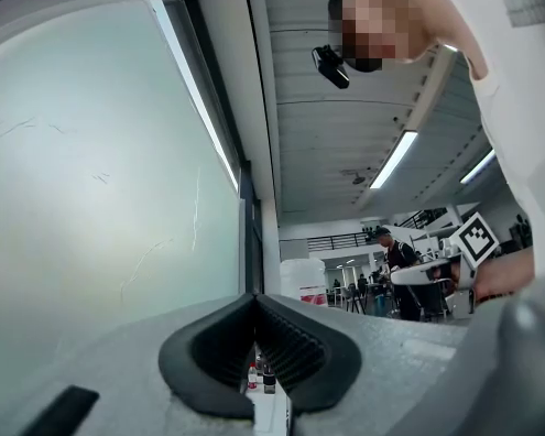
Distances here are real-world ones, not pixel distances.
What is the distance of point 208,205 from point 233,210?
22.32 inches

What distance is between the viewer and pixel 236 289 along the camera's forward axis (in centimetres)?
128.7

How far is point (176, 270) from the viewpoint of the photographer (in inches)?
20.87

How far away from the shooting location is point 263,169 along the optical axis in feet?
7.468

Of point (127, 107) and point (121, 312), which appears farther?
point (127, 107)

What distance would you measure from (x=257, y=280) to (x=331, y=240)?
3.514m

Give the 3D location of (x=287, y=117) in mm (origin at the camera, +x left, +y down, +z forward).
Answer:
(-210, -1227, 1846)

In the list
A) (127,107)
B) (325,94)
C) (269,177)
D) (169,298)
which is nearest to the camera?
(127,107)

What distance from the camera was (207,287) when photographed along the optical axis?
77.1cm

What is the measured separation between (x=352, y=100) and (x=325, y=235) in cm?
358.1

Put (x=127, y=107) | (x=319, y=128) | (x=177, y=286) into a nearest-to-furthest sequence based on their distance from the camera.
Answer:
(x=127, y=107)
(x=177, y=286)
(x=319, y=128)

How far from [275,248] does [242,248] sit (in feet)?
3.899

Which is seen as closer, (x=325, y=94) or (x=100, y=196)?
(x=100, y=196)

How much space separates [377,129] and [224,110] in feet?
6.926

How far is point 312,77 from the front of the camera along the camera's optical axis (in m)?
1.397

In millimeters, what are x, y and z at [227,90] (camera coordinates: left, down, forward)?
(365, -1107, 1187)

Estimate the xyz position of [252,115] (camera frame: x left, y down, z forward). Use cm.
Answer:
(17.6, -101.5, 146.4)

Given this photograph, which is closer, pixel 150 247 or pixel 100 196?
pixel 100 196

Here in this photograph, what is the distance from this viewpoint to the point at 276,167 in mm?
2448

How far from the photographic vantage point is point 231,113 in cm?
141.6

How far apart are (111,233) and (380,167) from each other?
2.972 meters

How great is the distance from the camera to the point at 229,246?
4.068 ft

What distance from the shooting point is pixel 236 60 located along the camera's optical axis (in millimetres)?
954
